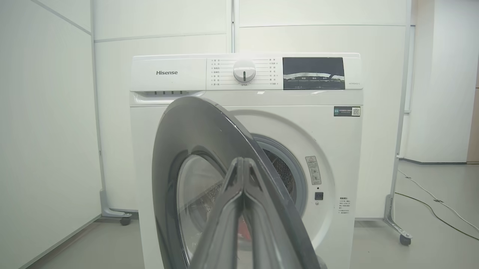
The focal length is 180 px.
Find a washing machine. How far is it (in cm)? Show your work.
Position in the image: (263, 107)
Edge pixels: (134, 161), (359, 161)
Apparent span = 359 - 134 = 225 px
Real span ≈ 59.6 cm
Depth = focal length × real span / apparent span = 180 × 59.6 / 225 = 47.7 cm
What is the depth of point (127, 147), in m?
1.058
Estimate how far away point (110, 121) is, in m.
1.043
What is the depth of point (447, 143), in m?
2.376
